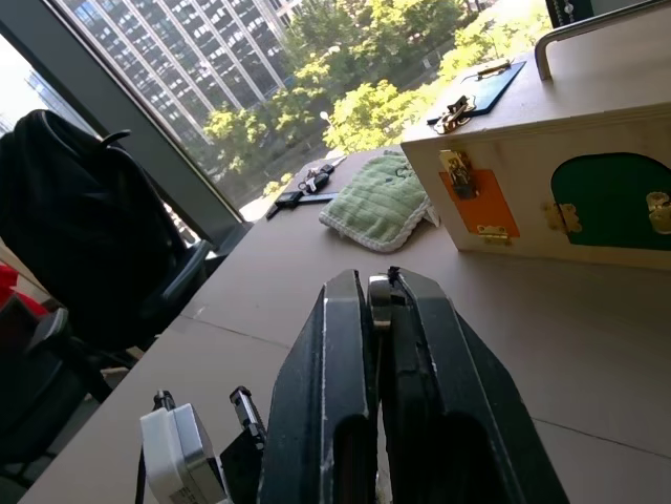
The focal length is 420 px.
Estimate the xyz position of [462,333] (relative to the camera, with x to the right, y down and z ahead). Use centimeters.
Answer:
(2.3, 1.4, 7.2)

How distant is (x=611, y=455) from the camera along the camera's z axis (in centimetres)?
22.6

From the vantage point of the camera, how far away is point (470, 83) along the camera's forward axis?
0.334m

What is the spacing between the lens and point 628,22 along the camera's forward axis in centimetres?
26.1

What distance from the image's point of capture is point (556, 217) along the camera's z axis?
0.285 meters

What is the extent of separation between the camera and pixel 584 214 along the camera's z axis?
0.881 ft

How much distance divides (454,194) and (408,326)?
0.277 m

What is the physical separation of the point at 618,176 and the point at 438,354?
0.760ft

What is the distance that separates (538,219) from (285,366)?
0.278 meters

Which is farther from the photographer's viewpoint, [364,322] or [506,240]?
[506,240]

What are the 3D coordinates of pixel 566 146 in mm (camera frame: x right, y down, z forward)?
(138, -63, 242)

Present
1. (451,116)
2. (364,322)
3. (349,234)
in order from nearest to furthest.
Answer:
(364,322), (451,116), (349,234)

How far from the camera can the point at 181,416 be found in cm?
20.6

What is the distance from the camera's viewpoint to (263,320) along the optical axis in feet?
1.682

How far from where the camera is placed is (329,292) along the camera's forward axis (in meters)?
0.083

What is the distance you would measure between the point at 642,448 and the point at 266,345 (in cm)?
34.9

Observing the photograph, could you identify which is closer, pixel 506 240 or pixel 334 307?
pixel 334 307

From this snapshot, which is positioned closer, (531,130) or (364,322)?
(364,322)

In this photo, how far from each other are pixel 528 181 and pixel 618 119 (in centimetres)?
6.4

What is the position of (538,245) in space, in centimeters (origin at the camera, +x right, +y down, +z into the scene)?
(15.9, -0.7, 31.8)

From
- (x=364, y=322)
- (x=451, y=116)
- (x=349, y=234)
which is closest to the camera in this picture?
(x=364, y=322)

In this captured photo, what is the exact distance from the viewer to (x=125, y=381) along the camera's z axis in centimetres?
65.8

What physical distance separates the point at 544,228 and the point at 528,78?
0.106 m
